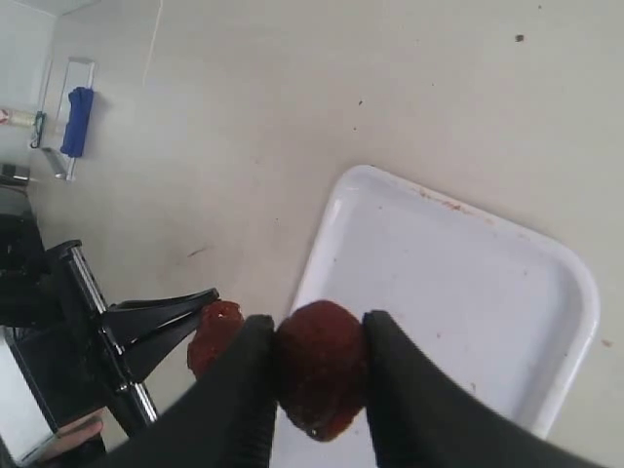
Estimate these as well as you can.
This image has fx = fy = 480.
(1) which of point (519, 422) and point (452, 273) does the camera see from farther away
Solution: point (452, 273)
(2) Along the viewing direction, how far away is point (358, 95), in cm?
Solution: roughly 36.0 cm
(3) What's the depth of point (504, 106) in this frame, in cm?
Solution: roughly 26.1 cm
(4) Which one is farther, camera-wise: point (367, 21) or point (592, 434)?
Solution: point (367, 21)
(5) Can you tell how far point (370, 106) is from the camera, in cm?
Solution: roughly 34.7 cm
(6) Straight-line distance, point (358, 95) to point (504, 106), in cm?
Solution: roughly 12.4 cm
(7) Between point (367, 21) and point (592, 434), what's the distance, in cm?
Solution: roughly 29.8 cm
